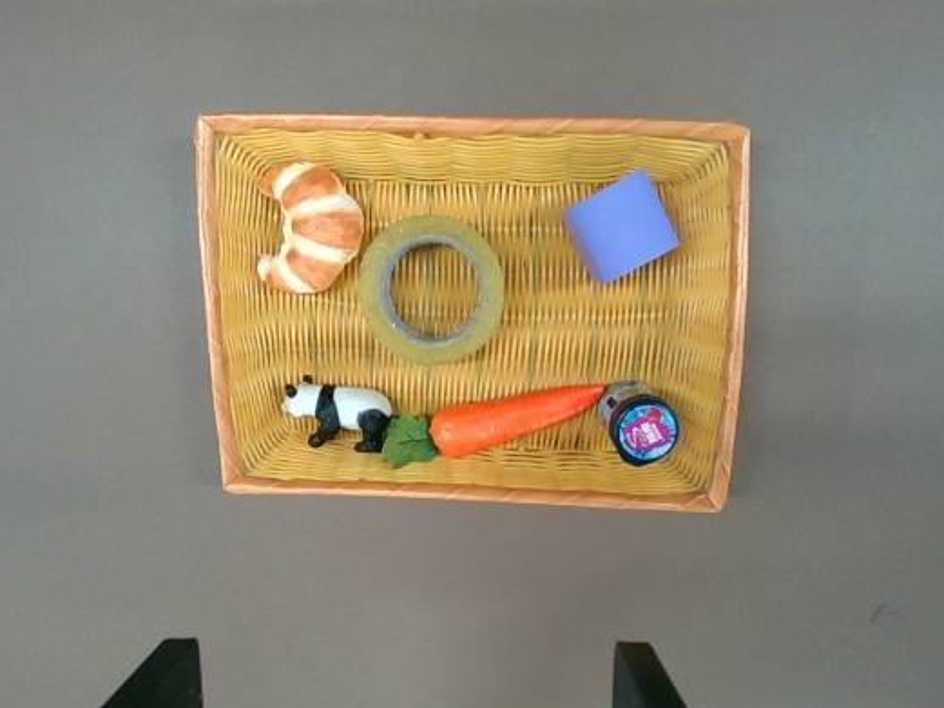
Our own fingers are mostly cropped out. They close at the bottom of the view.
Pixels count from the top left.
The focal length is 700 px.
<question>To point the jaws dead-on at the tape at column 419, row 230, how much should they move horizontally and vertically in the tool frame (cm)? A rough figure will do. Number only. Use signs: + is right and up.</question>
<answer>-1, 17</answer>
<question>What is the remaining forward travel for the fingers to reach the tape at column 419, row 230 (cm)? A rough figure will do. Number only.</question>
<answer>38</answer>
